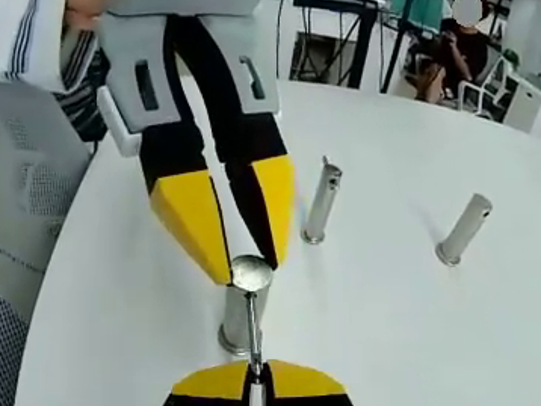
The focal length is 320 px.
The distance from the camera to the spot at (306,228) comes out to 24.0 centimetres.
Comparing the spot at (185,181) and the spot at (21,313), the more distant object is the spot at (21,313).
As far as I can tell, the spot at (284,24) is 169.7 centimetres from the camera.
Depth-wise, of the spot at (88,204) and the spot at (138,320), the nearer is the spot at (138,320).
